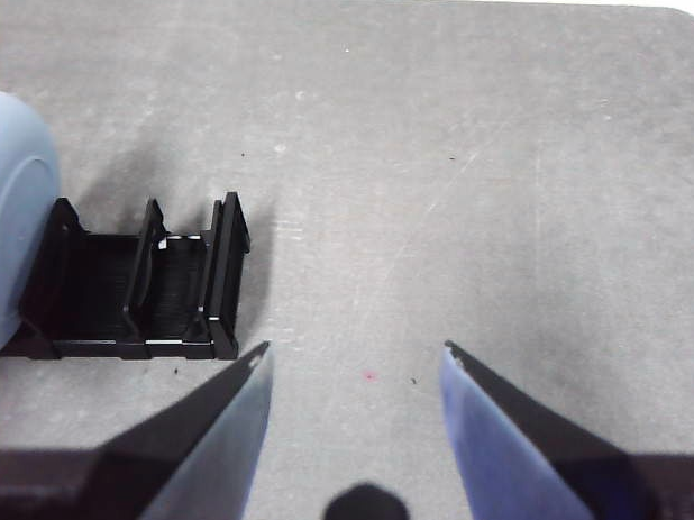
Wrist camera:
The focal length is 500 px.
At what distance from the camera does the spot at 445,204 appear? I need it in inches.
Estimated at 20.3 in.
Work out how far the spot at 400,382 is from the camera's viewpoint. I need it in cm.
Around 42.0 cm.
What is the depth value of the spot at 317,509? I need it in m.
Looks like 0.370 m.
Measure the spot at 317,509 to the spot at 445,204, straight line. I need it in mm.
Approximately 304 mm.
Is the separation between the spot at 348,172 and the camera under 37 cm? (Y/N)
N
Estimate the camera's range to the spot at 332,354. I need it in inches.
17.0 in from the camera.
